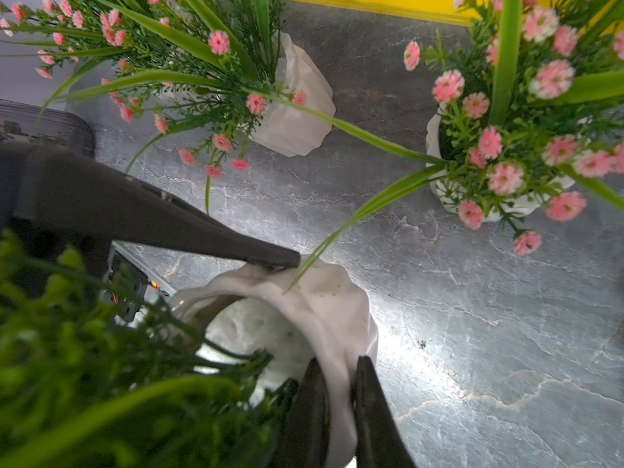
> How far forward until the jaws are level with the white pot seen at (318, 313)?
6 mm
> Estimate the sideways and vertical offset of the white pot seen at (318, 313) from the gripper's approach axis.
6 mm left; 21 mm up
